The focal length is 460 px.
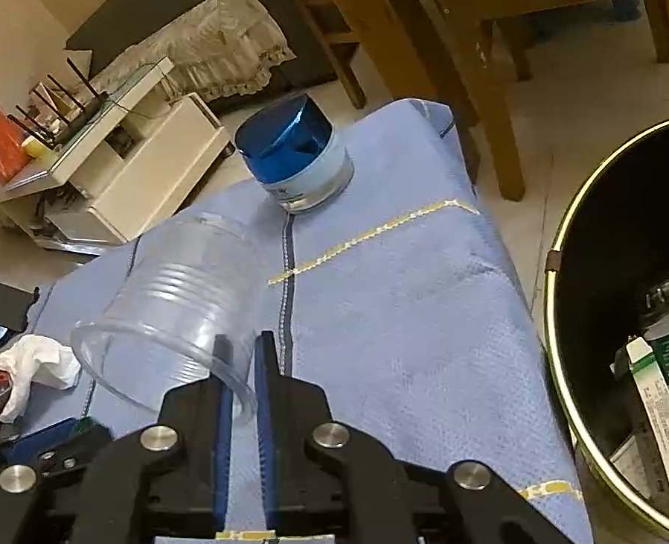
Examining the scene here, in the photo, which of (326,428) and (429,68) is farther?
(429,68)

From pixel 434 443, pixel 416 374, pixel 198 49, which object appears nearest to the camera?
pixel 434 443

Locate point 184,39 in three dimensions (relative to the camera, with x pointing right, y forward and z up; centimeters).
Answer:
(-57.3, 159.1, 93.1)

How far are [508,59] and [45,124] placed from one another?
1774 mm

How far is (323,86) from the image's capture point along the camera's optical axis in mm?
1557

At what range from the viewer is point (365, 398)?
195 mm

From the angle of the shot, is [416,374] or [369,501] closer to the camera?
[369,501]

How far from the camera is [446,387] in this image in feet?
0.590

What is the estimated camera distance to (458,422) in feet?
0.549

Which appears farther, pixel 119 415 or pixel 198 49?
pixel 198 49

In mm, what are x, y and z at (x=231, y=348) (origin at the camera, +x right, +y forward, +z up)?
(-23, 104, -18)

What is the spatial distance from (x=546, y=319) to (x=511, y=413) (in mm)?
63

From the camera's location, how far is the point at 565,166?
0.818 meters

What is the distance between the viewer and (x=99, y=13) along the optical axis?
240.6 centimetres

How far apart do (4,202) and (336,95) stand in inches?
66.94

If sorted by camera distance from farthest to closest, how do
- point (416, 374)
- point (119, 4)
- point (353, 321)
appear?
point (119, 4)
point (353, 321)
point (416, 374)

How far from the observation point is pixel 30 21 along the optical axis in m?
2.648

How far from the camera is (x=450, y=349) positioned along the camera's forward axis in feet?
0.626

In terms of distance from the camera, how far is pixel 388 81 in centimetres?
76.5

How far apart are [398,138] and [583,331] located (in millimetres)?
175

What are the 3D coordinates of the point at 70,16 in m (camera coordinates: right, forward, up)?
(-1.989, 2.728, 2.004)

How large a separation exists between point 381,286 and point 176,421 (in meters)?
0.160

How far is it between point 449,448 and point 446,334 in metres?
0.052
